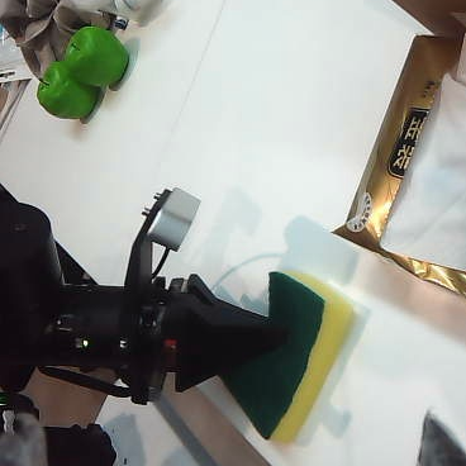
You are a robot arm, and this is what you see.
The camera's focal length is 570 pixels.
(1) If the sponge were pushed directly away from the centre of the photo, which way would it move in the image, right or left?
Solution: right
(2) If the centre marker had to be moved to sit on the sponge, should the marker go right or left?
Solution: right
